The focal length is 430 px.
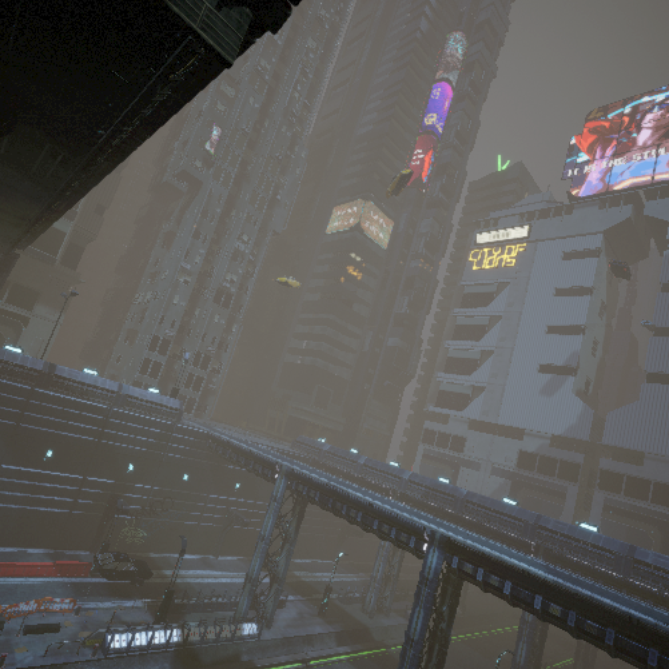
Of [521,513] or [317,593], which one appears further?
[317,593]

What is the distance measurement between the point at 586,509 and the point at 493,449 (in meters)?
13.4

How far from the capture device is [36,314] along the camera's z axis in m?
47.8

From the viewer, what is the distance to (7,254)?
91.2ft

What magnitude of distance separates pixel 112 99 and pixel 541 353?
65.3 m

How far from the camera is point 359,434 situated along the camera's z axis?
7381cm

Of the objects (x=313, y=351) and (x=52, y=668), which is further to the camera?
(x=313, y=351)

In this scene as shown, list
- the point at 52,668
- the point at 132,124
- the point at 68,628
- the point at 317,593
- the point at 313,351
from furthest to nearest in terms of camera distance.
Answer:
1. the point at 313,351
2. the point at 317,593
3. the point at 68,628
4. the point at 52,668
5. the point at 132,124

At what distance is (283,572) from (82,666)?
1428 centimetres

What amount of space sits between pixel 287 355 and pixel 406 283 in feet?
84.6

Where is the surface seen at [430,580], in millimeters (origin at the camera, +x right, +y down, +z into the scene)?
(4963, 12787, 21751)

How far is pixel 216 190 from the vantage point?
57205mm

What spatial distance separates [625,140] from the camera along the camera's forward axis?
6723cm

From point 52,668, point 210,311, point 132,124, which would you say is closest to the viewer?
point 132,124

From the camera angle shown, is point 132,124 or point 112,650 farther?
point 112,650

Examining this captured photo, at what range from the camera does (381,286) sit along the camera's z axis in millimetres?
80524

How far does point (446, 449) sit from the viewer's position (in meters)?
67.6

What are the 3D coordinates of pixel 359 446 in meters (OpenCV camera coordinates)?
(4.36, 19.85, 74.26)

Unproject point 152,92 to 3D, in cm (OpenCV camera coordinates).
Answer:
(-343, -452, 815)

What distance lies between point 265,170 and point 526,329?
45567mm

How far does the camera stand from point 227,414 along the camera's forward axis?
250ft

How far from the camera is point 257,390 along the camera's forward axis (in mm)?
74279

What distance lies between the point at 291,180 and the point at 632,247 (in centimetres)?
5327
